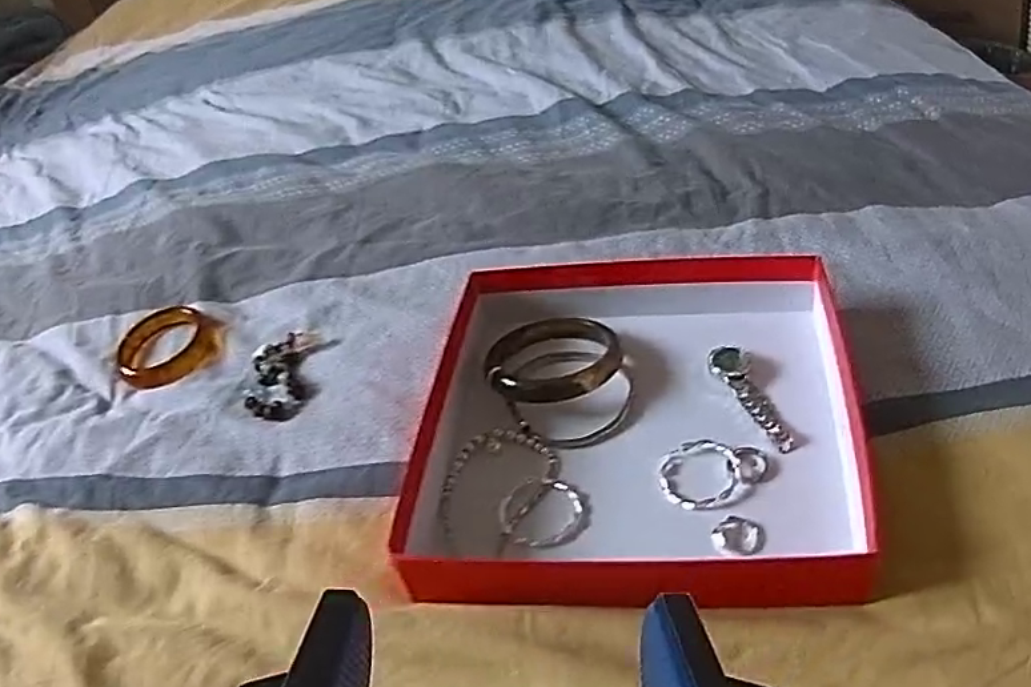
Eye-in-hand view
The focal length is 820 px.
**Am I right that the red box is wider than 95 millimeters? Reply YES or NO.**
YES.

**how far away is the small watch from the camera in this shot
(in millimeters) Use a full sentence.**
Judging by eye, the small watch is 425 millimeters from the camera.

**Tell me the distance between the camera and the red box. (in millimeters) Use a full sentence.**
The red box appears at a camera distance of 454 millimeters.

